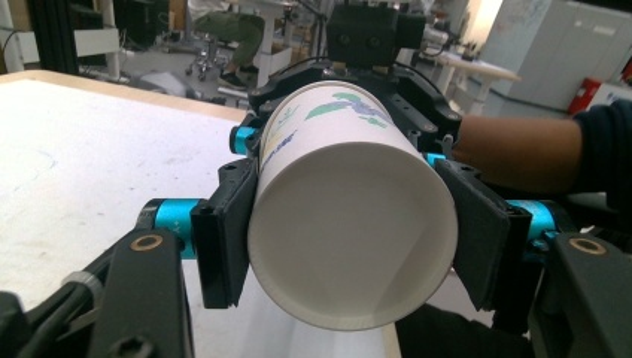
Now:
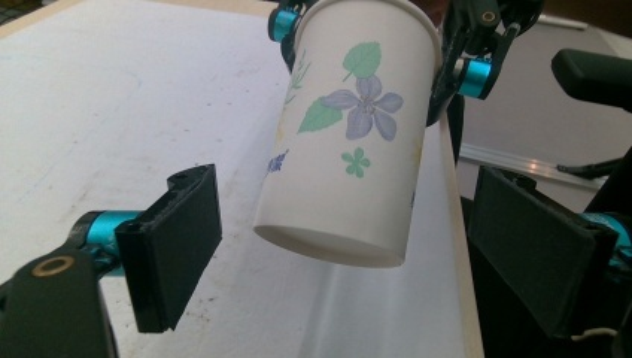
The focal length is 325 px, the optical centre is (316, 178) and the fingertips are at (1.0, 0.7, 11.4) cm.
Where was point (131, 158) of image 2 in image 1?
[23, 243]
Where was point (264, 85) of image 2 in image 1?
[195, 174]
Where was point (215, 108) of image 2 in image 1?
[138, 192]
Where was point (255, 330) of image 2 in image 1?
out of view
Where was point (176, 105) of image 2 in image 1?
[93, 187]
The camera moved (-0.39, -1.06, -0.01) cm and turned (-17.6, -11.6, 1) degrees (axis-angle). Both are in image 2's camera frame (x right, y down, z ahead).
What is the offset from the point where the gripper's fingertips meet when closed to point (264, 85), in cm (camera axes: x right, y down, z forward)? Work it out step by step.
Same point in image 1: (195, 174)
Lens distortion: small
Without the rotation = (195, 174) rotated by (17.6, 11.6, -1) degrees = (261, 75)
Parallax in y = 75 - 85 = -10 px
Pixels from centre = 75 - 178 = -103 px
Depth = (focal length · move down - pixels from centre · move ahead) / parallax = (325 · (-1.06) - (-103) · (-0.01)) / (-10) = (-344.5 - 1.03) / (-10) = -345.53 / (-10) = 34.6 cm
Right of the camera = (x - centre x) · depth / focal length = (264 - 316) · 34.6 / 325 = -5.5 cm
Down from the camera = (y - centre y) · depth / focal length = (85 - 178) · 34.6 / 325 = -9.9 cm
From the fingertips = (right, down, depth) - fingertips = (-5.5, -9.9, 34.6) - (1.0, 0.7, 11.4) = (-6.5, -10.6, 23.2) cm
Between the fingers? no
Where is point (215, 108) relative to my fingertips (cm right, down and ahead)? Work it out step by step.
Same point in image 1: (138, 192)
Lens distortion: small, but the shift is too small to rely on once the turn is undone
Depth ≈ 30.9 cm
Right of the camera = (x - centre x) · depth / focal length = (215 - 316) · 30.9 / 325 = -9.6 cm
Down from the camera = (y - centre y) · depth / focal length = (108 - 178) · 30.9 / 325 = -6.7 cm
From the fingertips = (right, down, depth) - fingertips = (-9.6, -6.7, 30.9) - (1.0, 0.7, 11.4) = (-10.6, -7.4, 19.5) cm
Between the fingers? no
